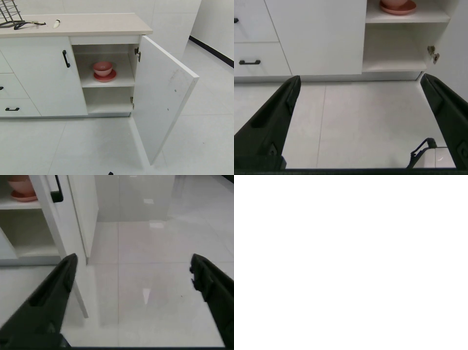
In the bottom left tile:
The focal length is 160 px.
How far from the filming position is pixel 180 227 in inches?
49.27

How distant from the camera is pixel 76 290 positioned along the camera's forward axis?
51.5cm

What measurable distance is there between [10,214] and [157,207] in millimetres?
1122

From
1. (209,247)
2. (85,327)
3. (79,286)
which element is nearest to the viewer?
(79,286)

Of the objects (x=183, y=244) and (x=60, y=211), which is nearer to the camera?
(x=60, y=211)

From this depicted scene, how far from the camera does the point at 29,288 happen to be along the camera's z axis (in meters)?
0.907

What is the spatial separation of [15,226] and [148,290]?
0.987 meters

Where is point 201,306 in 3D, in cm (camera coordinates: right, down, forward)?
(43.7, 22.8, 79.8)

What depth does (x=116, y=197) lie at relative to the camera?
1211 mm

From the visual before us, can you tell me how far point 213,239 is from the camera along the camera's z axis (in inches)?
45.30

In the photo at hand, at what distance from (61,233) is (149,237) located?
0.886m

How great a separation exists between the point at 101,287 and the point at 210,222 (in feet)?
3.549

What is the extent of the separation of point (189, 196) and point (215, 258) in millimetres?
899

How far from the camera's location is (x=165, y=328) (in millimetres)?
728

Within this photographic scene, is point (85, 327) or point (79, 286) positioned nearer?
point (79, 286)

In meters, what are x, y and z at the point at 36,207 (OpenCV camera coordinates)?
(-0.355, -0.243, 0.701)

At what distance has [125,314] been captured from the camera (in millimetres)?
783

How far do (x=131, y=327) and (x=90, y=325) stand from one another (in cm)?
19.6

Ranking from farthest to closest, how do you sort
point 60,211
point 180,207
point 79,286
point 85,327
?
point 180,207 > point 85,327 > point 79,286 > point 60,211

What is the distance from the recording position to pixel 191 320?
74.9 centimetres

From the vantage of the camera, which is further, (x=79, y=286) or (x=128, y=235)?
(x=128, y=235)

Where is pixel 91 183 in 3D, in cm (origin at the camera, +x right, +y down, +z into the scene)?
(-16.1, -49.5, 98.5)

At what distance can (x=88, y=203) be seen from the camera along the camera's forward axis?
0.861 meters
